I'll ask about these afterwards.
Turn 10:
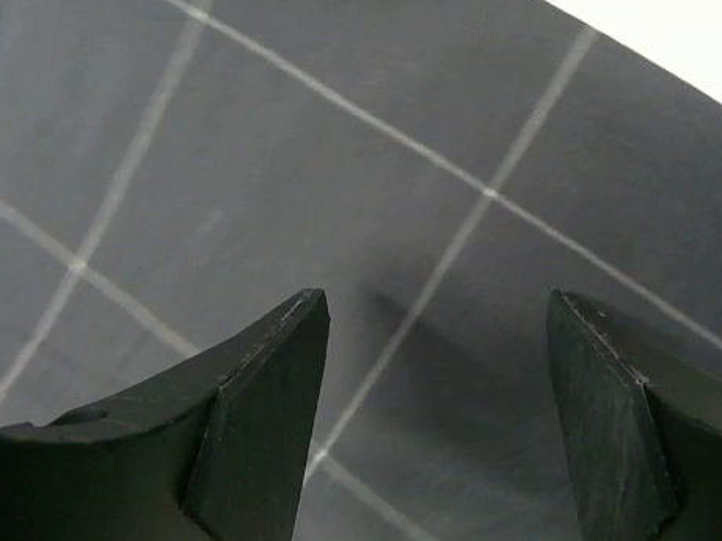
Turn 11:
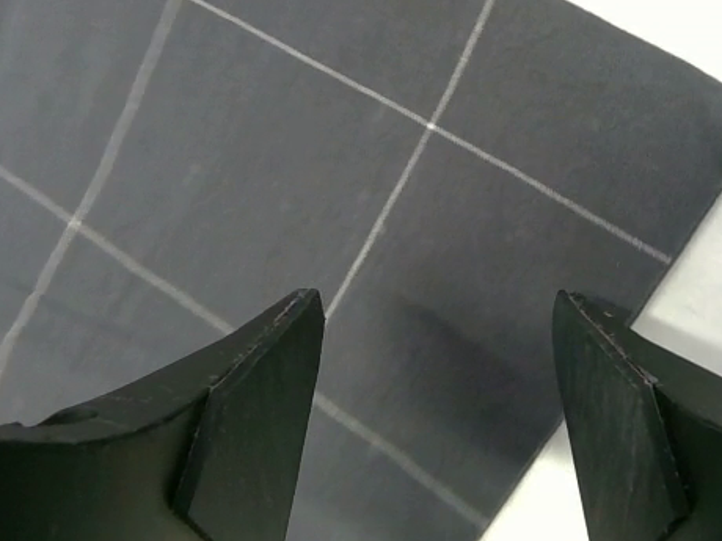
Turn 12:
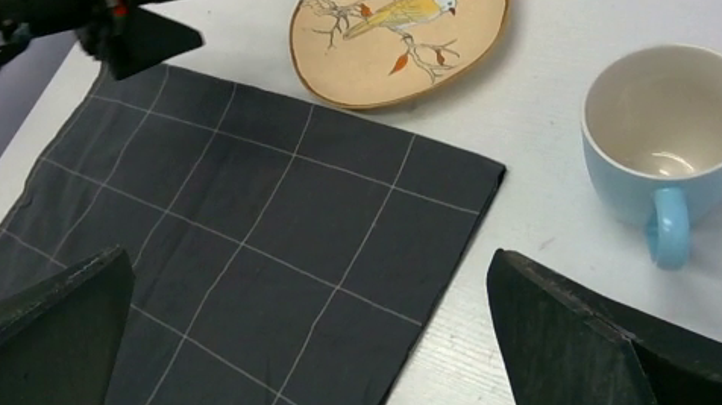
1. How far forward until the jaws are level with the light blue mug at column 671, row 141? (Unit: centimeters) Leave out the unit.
18.4
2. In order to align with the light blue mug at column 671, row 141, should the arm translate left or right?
right
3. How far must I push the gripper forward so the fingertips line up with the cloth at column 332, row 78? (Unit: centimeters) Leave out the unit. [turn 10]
5.0
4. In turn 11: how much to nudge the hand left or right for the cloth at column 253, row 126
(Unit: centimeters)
5.7 left
